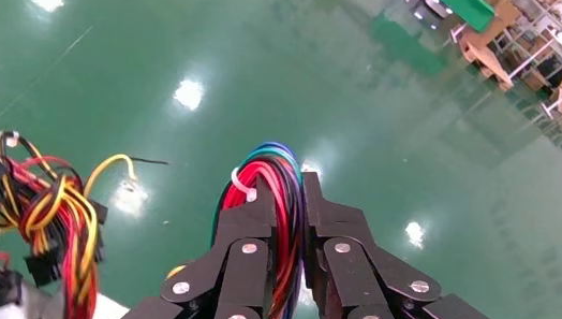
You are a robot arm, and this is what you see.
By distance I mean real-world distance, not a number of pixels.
- how far away is point x=335, y=266 from point x=233, y=312
Round it.
- roughly 3cm
- how far away is point x=223, y=266 from point x=370, y=318
Round it.
- roughly 4cm
- From where this photo was taken, how far away is point x=233, y=312? Round it.
- Around 9cm.
- Tell me how far into the scene point x=223, y=266 sits, measured from the camera. Round it.
- I'd estimate 11cm.
- Estimate the camera's range to point x=335, y=266. Round it.
- 10cm or so.
- What is the depth value of point x=370, y=318? Round it.
- Looks like 9cm.
